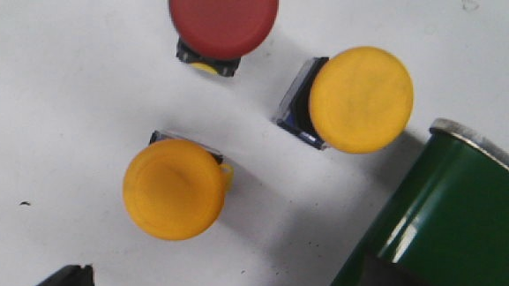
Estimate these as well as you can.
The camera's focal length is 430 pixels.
> The red button seen at (223, 30) — depth?
A: 6.0 inches
B: 2.2 inches
C: 3.7 inches
D: 9.7 inches
A
> how wide would u say the yellow button seen at (361, 97) is
A: 1.5 inches
B: 2.8 inches
A
> From this vantage point, how far off is the yellow button seen at (361, 97)?
A: 20.5 inches
B: 11.3 inches
C: 6.3 inches
D: 37.1 inches
C
